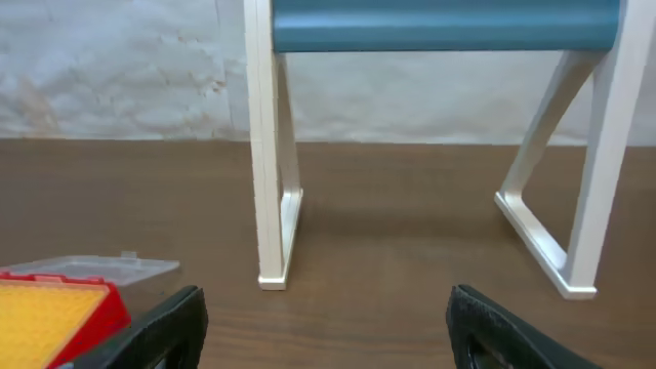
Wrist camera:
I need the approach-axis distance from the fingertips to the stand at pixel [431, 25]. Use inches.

7.8 in

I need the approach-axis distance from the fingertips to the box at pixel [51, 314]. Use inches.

3.4 in

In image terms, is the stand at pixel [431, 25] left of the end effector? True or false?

false

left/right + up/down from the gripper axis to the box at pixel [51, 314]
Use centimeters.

19.4 cm left and 11.5 cm down

